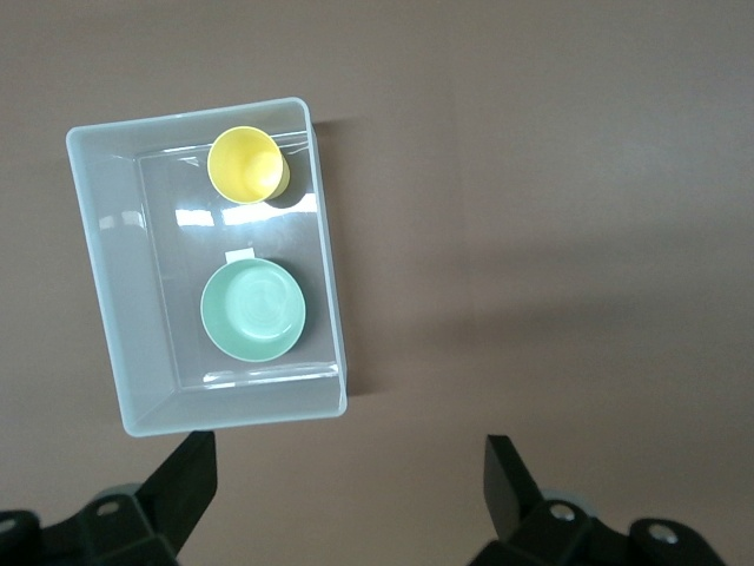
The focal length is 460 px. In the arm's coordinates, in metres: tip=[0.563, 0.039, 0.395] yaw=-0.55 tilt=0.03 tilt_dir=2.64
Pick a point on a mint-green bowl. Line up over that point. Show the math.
Mint-green bowl: at (252, 300)
Where the gripper would land: (381, 309)
Offset right in the image ~ -0.157 m
Offset up in the image ~ 0.015 m
Image right, in the arm's axes = (cos(yaw), sin(yaw)) = (cos(-0.55), sin(-0.55)) = (0.853, -0.523)
Image up, in the arm's axes = (-sin(yaw), cos(yaw)) = (0.523, 0.853)
Move = offset right * image right + offset up * image up = -0.157 * (0.853, -0.523) + 0.015 * (0.523, 0.853) = (-0.126, 0.095) m
Goal = tip + move = (0.563, 0.039) + (-0.126, 0.095) = (0.437, 0.134) m
Distance to move = sqrt((-0.126)**2 + 0.095**2) = 0.158 m
Lined up before moving (within 0.02 m)? 0.158 >= 0.02, so no
